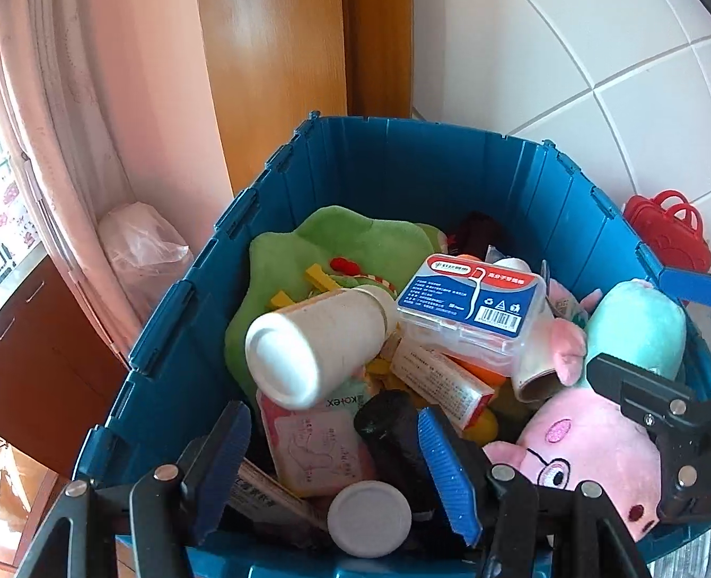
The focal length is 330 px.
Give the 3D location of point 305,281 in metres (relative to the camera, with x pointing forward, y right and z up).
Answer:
(0.243, -0.037, 0.006)

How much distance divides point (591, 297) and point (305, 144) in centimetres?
37.0

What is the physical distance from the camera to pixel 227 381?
0.639ft

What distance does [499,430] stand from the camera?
7.64 inches

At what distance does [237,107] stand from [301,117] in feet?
0.471

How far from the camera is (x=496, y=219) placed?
54.8 cm

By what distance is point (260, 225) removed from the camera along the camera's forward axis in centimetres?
25.6

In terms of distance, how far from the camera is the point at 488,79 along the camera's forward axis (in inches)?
22.01

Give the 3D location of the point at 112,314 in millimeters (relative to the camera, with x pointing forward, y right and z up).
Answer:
(876, -819, -66)

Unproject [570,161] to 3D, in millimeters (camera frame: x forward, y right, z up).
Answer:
(368, 310, 190)

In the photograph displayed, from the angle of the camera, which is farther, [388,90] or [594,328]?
[388,90]

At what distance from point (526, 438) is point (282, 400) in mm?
144

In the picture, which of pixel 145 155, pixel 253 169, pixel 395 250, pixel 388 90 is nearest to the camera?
pixel 395 250

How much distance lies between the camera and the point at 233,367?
192 millimetres

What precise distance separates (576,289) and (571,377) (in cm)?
24.9

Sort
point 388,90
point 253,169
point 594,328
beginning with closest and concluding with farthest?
point 594,328 → point 388,90 → point 253,169

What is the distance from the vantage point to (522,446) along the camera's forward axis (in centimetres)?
15.8

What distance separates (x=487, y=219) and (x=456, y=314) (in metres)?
0.413

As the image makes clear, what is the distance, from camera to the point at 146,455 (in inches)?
4.61

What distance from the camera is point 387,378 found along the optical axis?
208 mm

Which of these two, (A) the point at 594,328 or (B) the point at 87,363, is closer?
(A) the point at 594,328

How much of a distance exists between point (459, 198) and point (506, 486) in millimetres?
529

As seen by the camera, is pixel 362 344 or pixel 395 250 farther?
pixel 395 250
